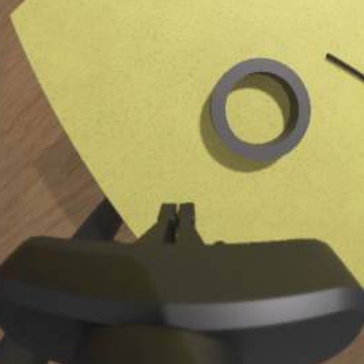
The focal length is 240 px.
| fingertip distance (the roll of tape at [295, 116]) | 17 cm |
